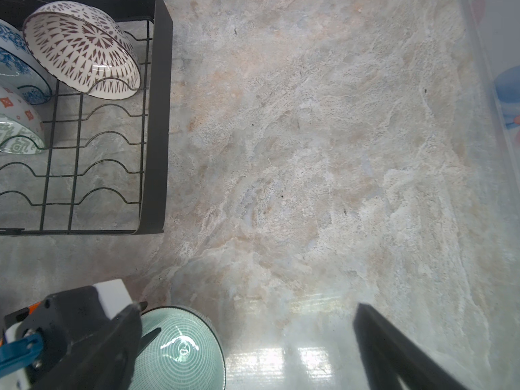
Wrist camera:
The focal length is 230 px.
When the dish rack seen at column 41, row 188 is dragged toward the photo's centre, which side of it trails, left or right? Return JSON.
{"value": "left"}
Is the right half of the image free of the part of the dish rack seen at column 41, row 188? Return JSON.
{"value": "yes"}
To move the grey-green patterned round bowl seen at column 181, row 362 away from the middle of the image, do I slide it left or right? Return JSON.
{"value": "left"}
